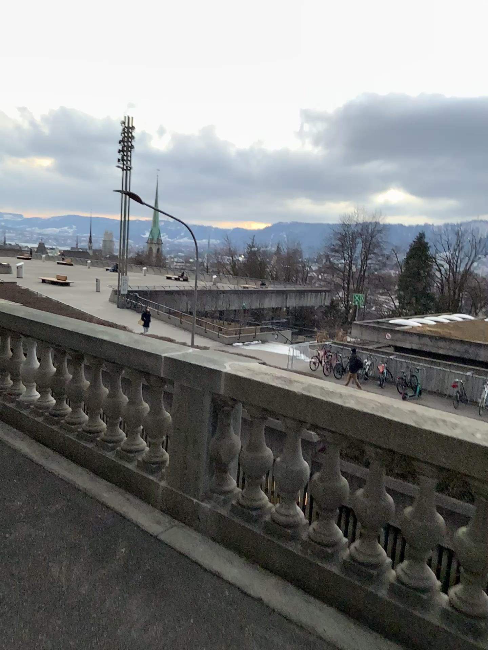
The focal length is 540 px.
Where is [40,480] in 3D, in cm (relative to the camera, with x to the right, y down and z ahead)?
(-147, 118, 393)

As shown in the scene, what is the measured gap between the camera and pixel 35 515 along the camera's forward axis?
11.2ft

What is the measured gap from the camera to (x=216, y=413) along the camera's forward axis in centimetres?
335

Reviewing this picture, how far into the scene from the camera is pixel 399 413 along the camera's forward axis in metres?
2.57

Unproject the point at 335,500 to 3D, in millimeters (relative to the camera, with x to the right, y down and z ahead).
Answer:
(480, 948, 2812)

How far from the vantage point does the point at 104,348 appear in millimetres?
4086

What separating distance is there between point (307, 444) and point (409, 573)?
2.53ft

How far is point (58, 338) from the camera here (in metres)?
4.47

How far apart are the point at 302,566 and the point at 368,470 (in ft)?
2.20

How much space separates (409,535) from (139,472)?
6.38 feet

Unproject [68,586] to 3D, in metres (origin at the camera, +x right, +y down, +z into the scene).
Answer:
(-0.89, 1.37, 2.76)

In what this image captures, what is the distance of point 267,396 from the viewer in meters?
3.00

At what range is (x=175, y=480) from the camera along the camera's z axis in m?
3.52

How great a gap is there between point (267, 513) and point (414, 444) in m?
1.08

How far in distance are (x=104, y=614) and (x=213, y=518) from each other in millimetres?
889

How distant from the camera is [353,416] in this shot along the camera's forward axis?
2.64m

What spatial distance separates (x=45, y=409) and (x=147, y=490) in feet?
5.05

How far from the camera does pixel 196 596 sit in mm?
2787
